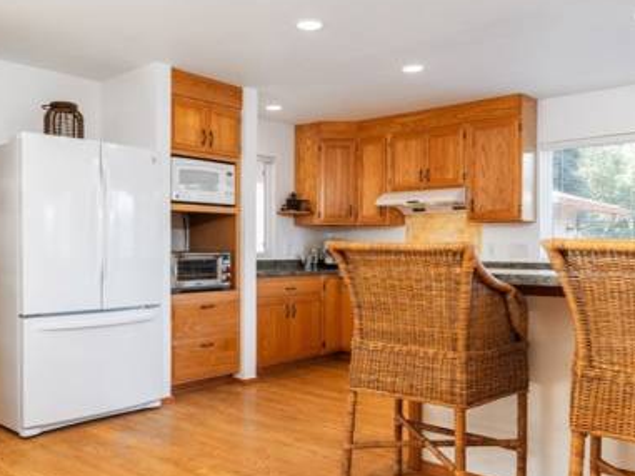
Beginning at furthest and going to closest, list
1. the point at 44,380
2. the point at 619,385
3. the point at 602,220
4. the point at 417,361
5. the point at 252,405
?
the point at 602,220
the point at 252,405
the point at 44,380
the point at 417,361
the point at 619,385

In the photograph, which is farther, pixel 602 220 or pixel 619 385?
pixel 602 220

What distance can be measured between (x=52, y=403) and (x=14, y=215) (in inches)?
42.4

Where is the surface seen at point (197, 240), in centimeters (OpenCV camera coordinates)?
(-99, 2, 495)

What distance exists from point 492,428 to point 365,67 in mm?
2654

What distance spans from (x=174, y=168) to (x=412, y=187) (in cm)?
234

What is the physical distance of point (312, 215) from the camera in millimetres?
6205

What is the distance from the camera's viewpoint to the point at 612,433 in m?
1.76

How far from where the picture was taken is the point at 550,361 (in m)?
2.42

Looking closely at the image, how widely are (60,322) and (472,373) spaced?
93.4 inches

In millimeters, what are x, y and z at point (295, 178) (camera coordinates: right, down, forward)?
(-242, -609, 6306)

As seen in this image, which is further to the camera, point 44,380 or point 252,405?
point 252,405

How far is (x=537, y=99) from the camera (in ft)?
17.3

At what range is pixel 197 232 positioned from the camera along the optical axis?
4.96 meters

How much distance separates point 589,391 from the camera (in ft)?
5.92

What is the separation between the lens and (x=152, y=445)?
124 inches

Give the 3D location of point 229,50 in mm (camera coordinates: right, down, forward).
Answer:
(-569, -1186, 3841)

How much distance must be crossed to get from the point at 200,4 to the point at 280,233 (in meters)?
3.34

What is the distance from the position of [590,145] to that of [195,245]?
3.28m

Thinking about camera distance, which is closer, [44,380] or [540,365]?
[540,365]

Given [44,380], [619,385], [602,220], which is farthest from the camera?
[602,220]

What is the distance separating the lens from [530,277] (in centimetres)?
224

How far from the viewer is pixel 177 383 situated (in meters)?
4.22
